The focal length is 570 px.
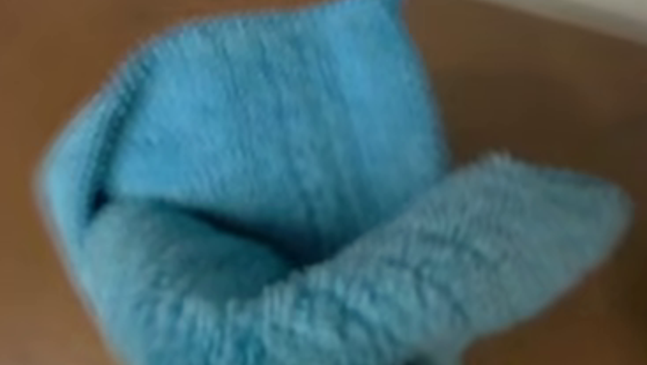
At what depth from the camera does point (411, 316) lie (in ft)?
0.30

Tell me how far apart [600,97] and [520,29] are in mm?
71

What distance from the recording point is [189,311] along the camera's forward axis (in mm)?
89

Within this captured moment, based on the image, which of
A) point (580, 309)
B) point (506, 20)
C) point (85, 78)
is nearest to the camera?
point (580, 309)

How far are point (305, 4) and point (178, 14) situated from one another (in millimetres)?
91

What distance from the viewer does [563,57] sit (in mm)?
403

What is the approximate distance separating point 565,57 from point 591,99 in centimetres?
3.5

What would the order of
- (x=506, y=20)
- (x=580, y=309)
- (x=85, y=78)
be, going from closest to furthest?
1. (x=580, y=309)
2. (x=85, y=78)
3. (x=506, y=20)

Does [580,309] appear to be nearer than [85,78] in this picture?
Yes

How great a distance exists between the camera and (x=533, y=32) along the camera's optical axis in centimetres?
40.9

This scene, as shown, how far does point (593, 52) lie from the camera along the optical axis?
406mm

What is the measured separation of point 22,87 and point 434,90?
27.9 centimetres

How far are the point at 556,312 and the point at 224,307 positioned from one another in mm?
300

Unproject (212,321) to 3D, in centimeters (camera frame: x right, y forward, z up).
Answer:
(-1.7, 8.7, -2.1)

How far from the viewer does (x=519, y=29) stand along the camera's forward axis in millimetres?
409

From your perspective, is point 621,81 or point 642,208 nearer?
point 642,208

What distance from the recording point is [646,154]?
1.250 feet

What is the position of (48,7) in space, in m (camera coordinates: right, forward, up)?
(-0.197, 0.397, 0.125)

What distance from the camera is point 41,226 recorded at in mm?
345

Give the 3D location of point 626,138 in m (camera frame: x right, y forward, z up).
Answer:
(0.198, 0.384, 0.029)

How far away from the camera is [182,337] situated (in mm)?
86

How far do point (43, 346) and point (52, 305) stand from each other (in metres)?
0.02

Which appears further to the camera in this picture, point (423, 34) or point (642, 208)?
point (423, 34)
